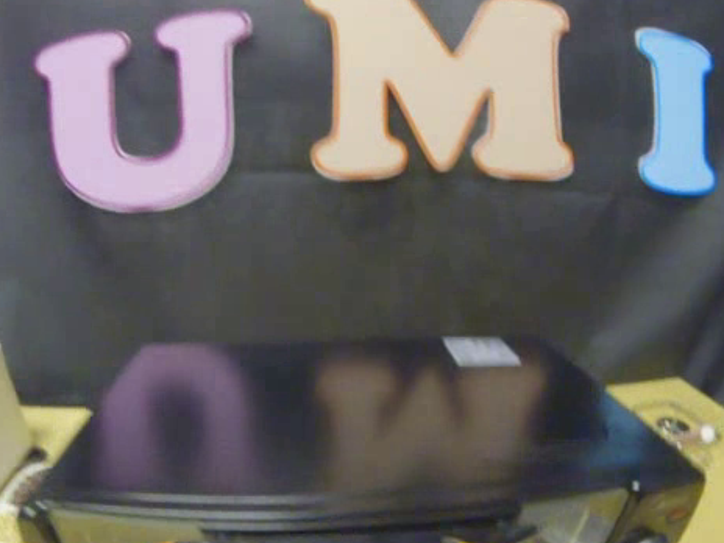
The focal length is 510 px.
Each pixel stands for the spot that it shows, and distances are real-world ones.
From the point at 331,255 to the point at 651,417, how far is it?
19.60 inches

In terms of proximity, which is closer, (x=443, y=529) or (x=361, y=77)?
(x=443, y=529)

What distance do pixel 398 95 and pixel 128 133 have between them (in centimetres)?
32.7

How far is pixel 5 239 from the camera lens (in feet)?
1.882

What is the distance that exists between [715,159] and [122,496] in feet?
2.892

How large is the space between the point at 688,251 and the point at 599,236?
17.9 centimetres

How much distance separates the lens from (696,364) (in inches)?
29.20

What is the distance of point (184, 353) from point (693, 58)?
33.56 inches

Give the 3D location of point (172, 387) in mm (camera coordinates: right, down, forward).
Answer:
(-112, 76, 280)

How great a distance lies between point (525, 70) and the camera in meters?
0.596

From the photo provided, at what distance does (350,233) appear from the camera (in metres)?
0.619

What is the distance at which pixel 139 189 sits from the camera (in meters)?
0.581

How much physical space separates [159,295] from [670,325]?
75.9cm

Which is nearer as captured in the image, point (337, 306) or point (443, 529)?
point (443, 529)

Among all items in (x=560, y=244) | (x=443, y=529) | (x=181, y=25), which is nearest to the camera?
(x=443, y=529)

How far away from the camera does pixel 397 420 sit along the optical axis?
0.245 meters

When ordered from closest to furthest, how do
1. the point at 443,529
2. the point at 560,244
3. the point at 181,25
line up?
the point at 443,529 → the point at 181,25 → the point at 560,244

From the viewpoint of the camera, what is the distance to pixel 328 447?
0.709 ft

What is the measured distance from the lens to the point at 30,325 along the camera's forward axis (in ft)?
1.975

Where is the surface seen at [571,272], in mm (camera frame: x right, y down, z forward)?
(292, -7, 674)

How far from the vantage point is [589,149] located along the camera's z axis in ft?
2.087

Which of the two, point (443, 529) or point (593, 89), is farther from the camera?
point (593, 89)

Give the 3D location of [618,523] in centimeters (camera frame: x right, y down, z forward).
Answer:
(11.9, 12.3, 18.2)
